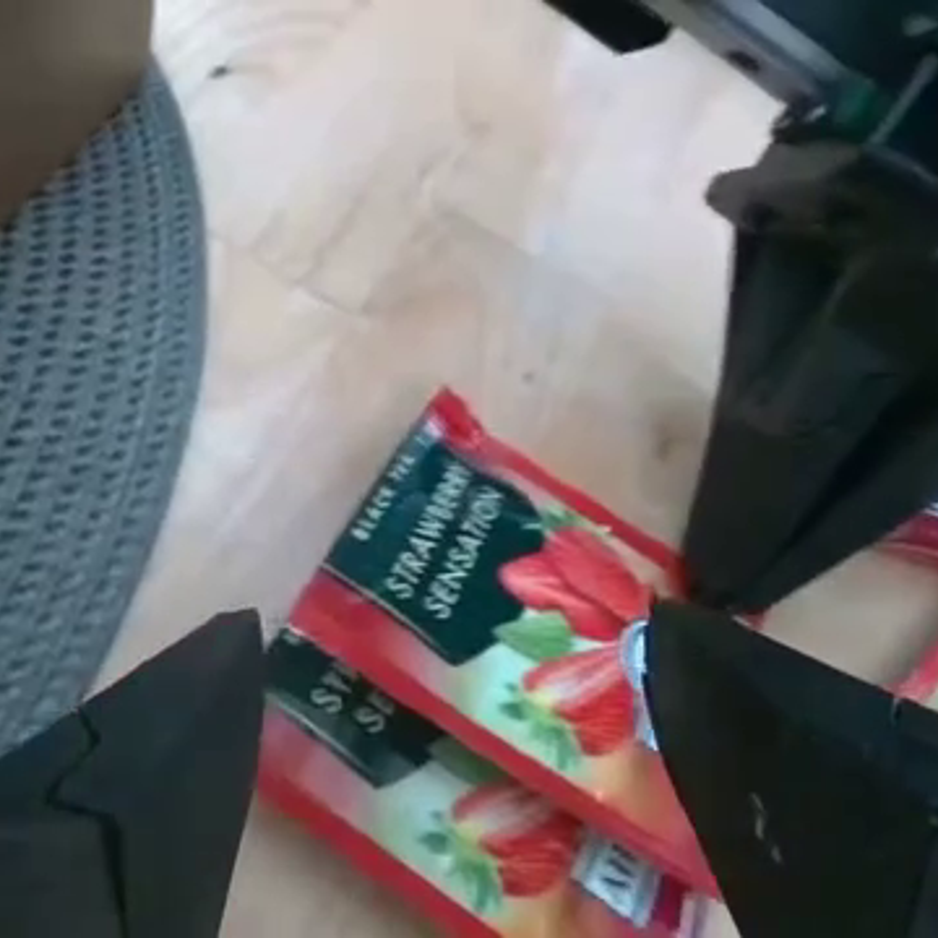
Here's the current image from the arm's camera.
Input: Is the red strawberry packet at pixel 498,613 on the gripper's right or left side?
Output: Right
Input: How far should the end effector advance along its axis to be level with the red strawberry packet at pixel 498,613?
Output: 0.026 m
